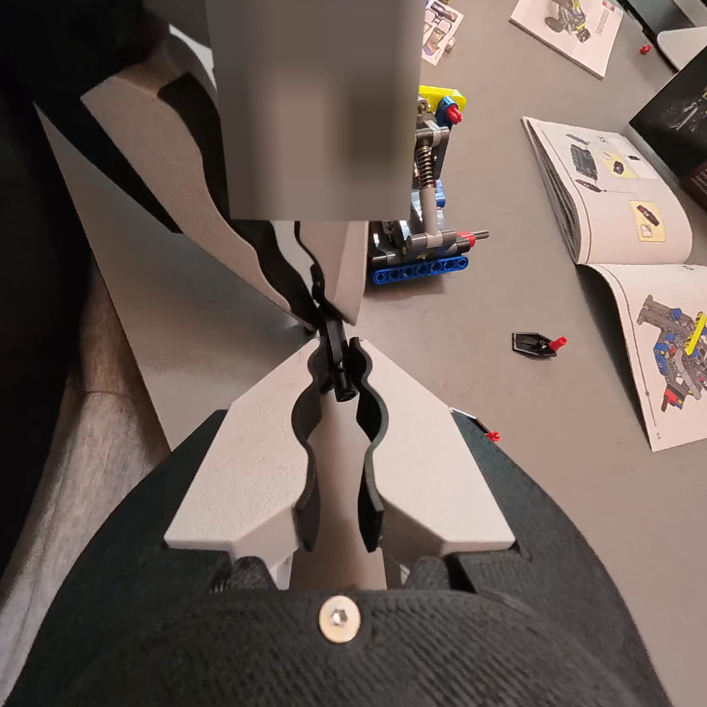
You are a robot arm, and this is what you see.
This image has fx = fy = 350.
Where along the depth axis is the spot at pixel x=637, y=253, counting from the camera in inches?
10.5 inches

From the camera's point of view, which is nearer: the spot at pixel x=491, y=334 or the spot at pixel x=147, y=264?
the spot at pixel x=147, y=264

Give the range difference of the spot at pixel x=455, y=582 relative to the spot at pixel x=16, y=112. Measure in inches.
-5.2 inches

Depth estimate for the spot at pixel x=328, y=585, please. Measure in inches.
5.6 inches

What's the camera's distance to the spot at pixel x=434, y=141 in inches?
6.7 inches

